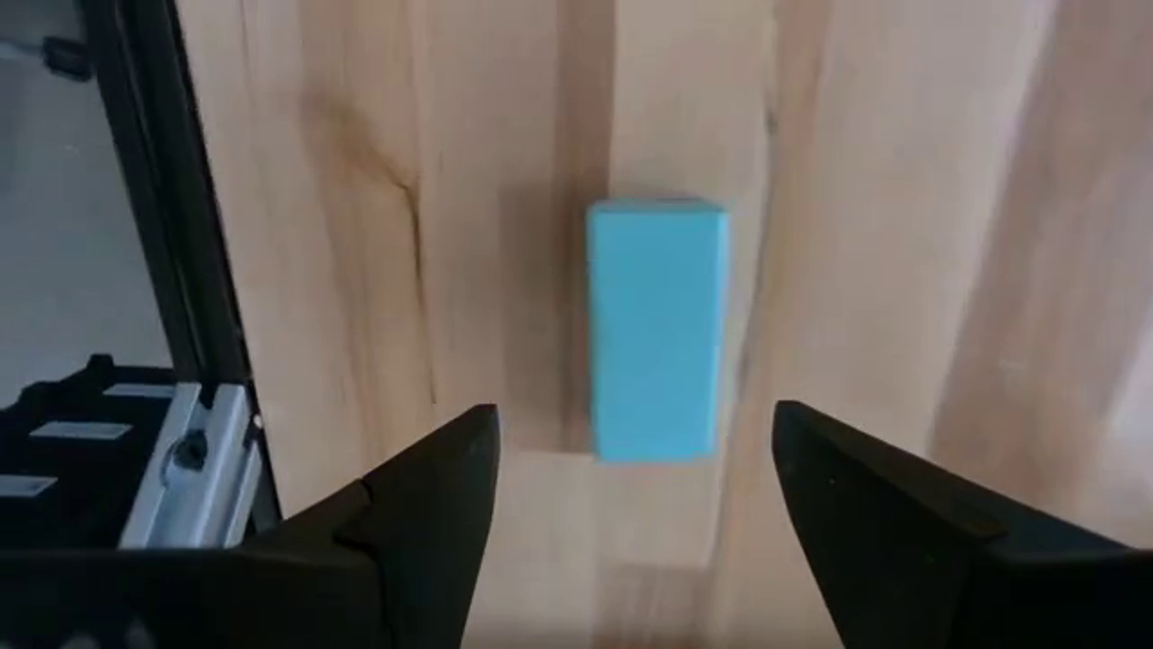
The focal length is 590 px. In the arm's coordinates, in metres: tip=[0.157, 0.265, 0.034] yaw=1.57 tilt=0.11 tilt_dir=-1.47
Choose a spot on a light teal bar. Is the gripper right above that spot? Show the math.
Light teal bar: at (658, 329)
Going straight down, the gripper lands at: (646, 360)
Gap right in the picture ≈ 0.003 m
Gap up in the picture ≈ 0.008 m
Picture right, in the arm's axes = (cos(yaw), sin(yaw)) = (cos(1.57), sin(1.57)) = (0.001, 1.000)
Picture up, in the arm's axes = (-sin(yaw), cos(yaw)) = (-1.000, 0.001)
Move = gap right × picture right + gap up × picture up = 0.003 × (0.001, 1.000) + 0.008 × (-1.000, 0.001) = (-0.008, 0.003) m
Goal = tip + move = (0.157, 0.265) + (-0.008, 0.003) = (0.149, 0.268) m
Length of the move = √((-0.008)² + 0.003²) = 0.009 m
Lined up (within 0.02 m)? 0.009 < 0.02, so yes
